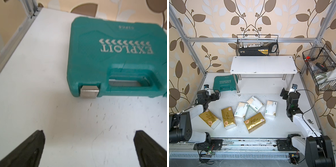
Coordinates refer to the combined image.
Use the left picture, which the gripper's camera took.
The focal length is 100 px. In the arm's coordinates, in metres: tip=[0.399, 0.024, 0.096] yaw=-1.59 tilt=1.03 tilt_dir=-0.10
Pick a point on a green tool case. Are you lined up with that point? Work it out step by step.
Green tool case: at (123, 62)
Where the gripper would land, going straight down: (83, 139)
Error right in the image ≈ 0.069 m
Error up in the image ≈ 0.118 m
Image right, in the arm's axes = (cos(yaw), sin(yaw)) = (cos(-1.59), sin(-1.59)) = (-0.019, -1.000)
Image up, in the arm's axes = (-sin(yaw), cos(yaw)) = (1.000, -0.019)
Move = error right × image right + error up × image up = 0.069 × (-0.019, -1.000) + 0.118 × (1.000, -0.019) = (0.117, -0.071) m
New position = tip + move = (0.399, 0.024) + (0.117, -0.071) = (0.516, -0.047) m
Distance to move = √(0.117² + (-0.071)²) = 0.137 m
Lined up (within 0.02 m)? 0.137 ≥ 0.02, so no
